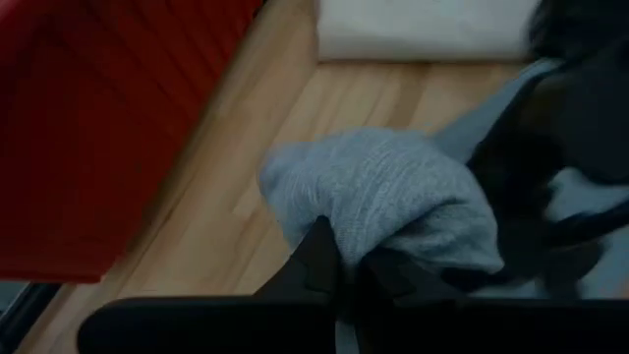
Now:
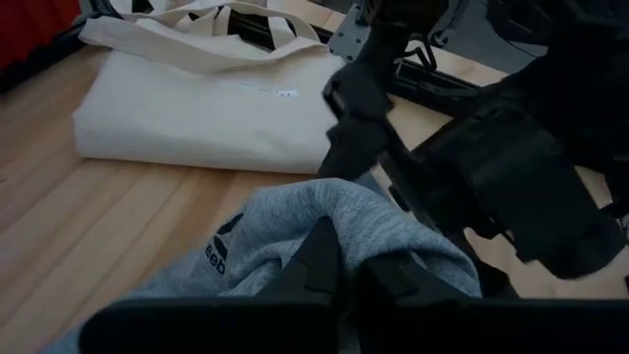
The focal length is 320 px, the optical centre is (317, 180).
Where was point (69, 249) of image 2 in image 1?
[330, 122]
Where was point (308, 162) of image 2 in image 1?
[497, 49]
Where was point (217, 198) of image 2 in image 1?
[420, 84]
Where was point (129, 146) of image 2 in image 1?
[356, 47]
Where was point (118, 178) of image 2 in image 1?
[345, 74]
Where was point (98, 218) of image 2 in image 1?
[341, 102]
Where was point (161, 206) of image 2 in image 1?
[380, 92]
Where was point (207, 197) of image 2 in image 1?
[412, 84]
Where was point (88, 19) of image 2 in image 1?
out of view
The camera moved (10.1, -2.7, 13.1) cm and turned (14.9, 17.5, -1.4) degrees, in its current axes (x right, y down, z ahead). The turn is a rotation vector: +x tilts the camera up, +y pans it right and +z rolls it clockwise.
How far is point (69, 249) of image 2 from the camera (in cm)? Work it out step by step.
Same point in image 1: (330, 122)
Lens distortion: small
Without the rotation = (330, 122) rotated by (-14.9, -17.5, 1.4) degrees = (231, 205)
Disparity in x = 231 - 69 = 162 px
Pixels from centre = 231 - 317 = -86 px
Depth = (focal length × move right - pixels from centre × move ahead) / disparity = (320 × 10.1 - (-86) × 13.1) / 162 = (3232 - (-1126.6)) / 162 = 4358.6 / 162 = 26.9 cm
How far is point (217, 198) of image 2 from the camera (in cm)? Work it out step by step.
Same point in image 1: (420, 84)
Lens distortion: small
Without the rotation = (420, 84) rotated by (-14.9, -17.5, 1.4) degrees = (318, 174)
Disparity in x = 318 - 217 = 101 px
Pixels from centre = 318 - 317 = 1 px
Depth = (focal length × move right - pixels from centre × move ahead) / disparity = (320 × 10.1 - 1 × 13.1) / 101 = (3232 - 13.1) / 101 = 3218.9 / 101 = 31.9 cm
